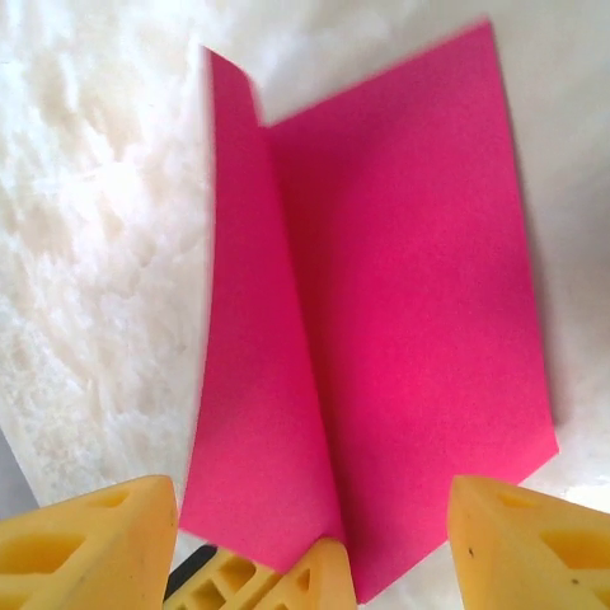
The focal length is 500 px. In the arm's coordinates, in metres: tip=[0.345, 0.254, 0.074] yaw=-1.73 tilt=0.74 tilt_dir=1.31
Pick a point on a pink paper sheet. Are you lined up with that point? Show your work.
Pink paper sheet: at (413, 317)
Going straight down, the gripper lands at: (465, 375)
Error right in the picture ~ -0.016 m
Error up in the picture ~ 0.013 m
Picture right, in the arm's axes = (cos(yaw), sin(yaw)) = (cos(-1.73), sin(-1.73)) = (-0.159, -0.987)
Picture up, in the arm's axes = (-sin(yaw), cos(yaw)) = (0.987, -0.159)
Move = error right * picture right + error up * picture up = -0.016 * (-0.159, -0.987) + 0.013 * (0.987, -0.159) = (0.015, 0.014) m
Target = tip + move = (0.345, 0.254) + (0.015, 0.014) = (0.360, 0.268) m
Length of the move = sqrt(0.015**2 + 0.014**2) = 0.021 m
Lined up (within 0.02 m)? 0.021 >= 0.02, so no
